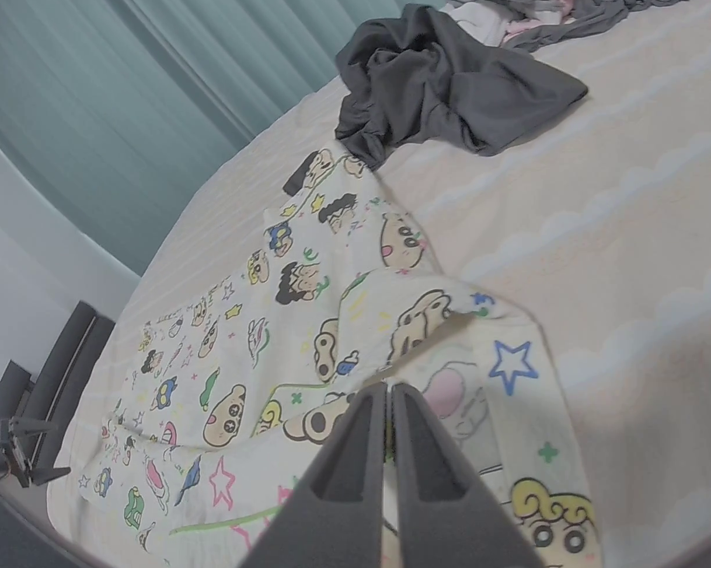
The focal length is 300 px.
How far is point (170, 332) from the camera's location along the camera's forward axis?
0.440 metres

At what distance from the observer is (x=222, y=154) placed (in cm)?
151.0

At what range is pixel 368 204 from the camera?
22.8 centimetres

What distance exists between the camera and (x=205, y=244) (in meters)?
0.630

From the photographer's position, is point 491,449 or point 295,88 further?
point 295,88

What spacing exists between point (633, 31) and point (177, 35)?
171.5 cm

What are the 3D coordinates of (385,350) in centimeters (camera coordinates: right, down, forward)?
(1.6, 3.5, 16.0)

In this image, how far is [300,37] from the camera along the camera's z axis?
3.539 ft

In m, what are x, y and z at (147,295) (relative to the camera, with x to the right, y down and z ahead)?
(-0.563, 0.050, 0.744)

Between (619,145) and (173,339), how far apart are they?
0.560 metres

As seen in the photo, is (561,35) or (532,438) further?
(561,35)

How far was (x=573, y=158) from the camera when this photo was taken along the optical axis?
0.533ft

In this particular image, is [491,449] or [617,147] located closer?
[491,449]

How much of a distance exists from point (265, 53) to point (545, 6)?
1.318 meters

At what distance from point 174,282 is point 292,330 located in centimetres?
52.1

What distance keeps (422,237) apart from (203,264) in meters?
0.477

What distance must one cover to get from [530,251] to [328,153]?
0.809 ft

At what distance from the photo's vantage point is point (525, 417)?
0.115 meters

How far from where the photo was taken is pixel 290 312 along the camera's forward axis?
25.2 cm

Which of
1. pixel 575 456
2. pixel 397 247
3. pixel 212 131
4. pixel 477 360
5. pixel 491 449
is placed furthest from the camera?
pixel 212 131

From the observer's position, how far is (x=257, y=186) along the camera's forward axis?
0.632 m

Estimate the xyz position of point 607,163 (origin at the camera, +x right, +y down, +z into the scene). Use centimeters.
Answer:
(16.0, -7.0, 14.3)

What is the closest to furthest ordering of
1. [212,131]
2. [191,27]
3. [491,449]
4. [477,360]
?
[491,449] < [477,360] < [191,27] < [212,131]
